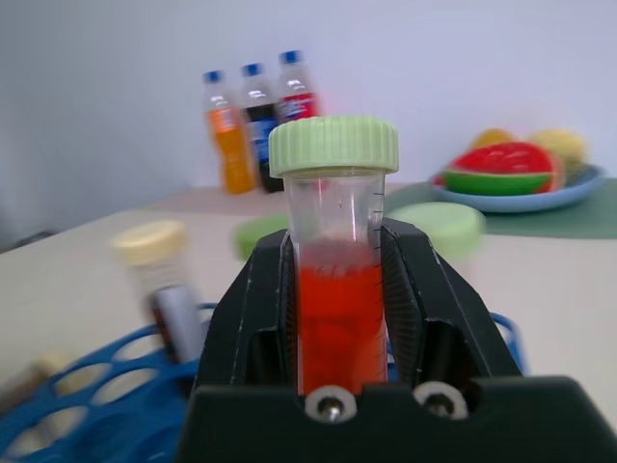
is the camera less than 4 cm away from the red test tube at (337, 308) Nope
depth of pixel (425, 275)
Roughly is fine. 7 cm
From the camera's point of view, how much farther is pixel (74, 428) than pixel (390, 139)? Roughly is fine. 8 cm
Along the viewing direction, how far away is pixel (486, 153)? Roughly is fine. 49 cm
How far away from the viewer does pixel (567, 16) sit? Roughly is fine. 47 cm
What's the range from the camera to pixel (374, 225)? Roughly is fine. 9 cm
